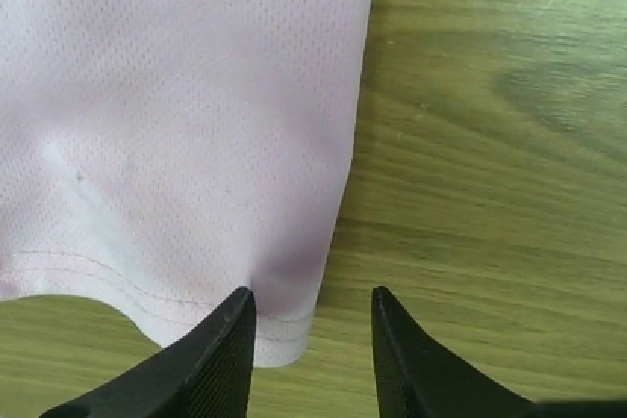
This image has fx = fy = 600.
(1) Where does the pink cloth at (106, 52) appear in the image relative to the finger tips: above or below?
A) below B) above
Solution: B
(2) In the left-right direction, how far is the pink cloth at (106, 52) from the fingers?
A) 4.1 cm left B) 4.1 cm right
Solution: A
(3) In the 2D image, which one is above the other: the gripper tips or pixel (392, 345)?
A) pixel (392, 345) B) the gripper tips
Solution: B
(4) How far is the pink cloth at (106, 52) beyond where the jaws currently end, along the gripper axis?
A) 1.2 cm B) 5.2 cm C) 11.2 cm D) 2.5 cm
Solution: D
